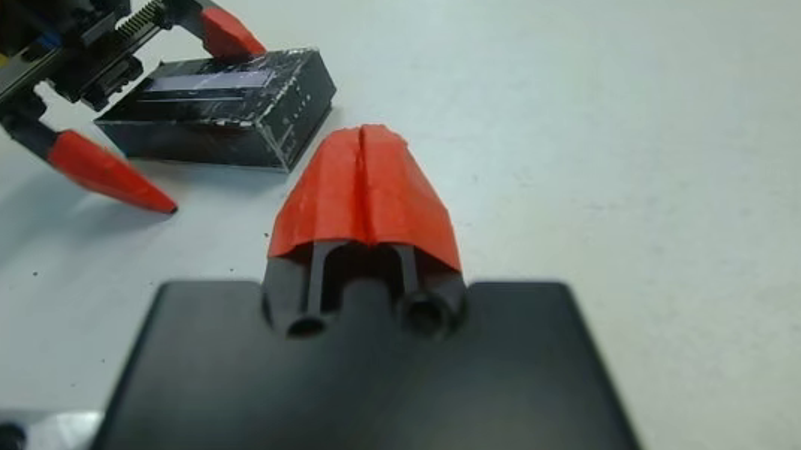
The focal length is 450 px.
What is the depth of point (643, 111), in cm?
15.9
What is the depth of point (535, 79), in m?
0.189
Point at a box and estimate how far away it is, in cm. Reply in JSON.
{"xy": [251, 112], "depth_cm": 18.4}
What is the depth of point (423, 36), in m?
0.240
